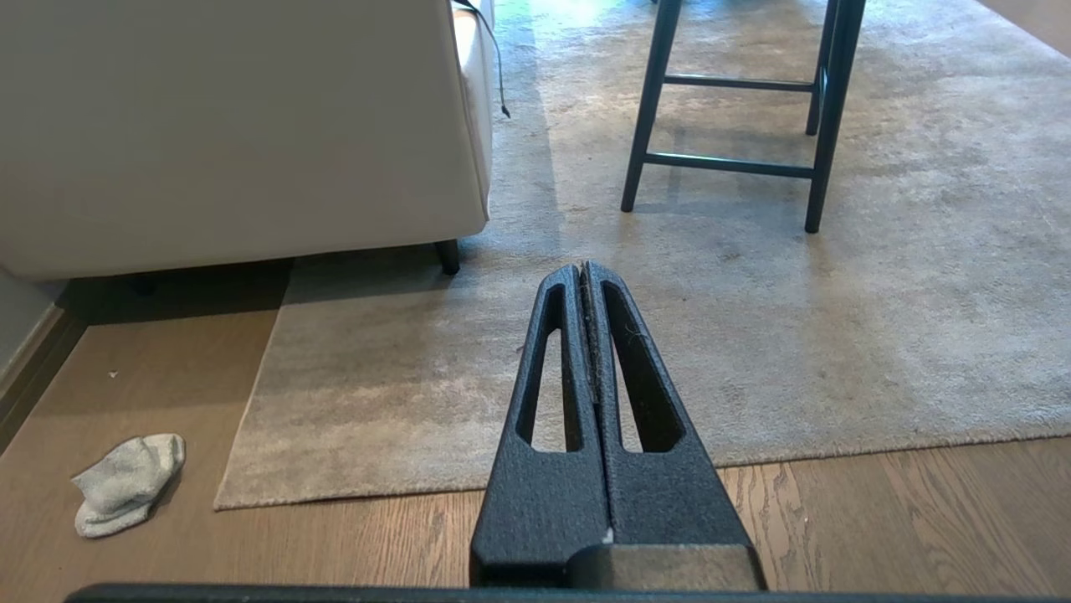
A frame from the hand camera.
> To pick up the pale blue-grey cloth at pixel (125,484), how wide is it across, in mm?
about 109 mm
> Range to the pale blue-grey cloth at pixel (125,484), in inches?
about 30.8 in
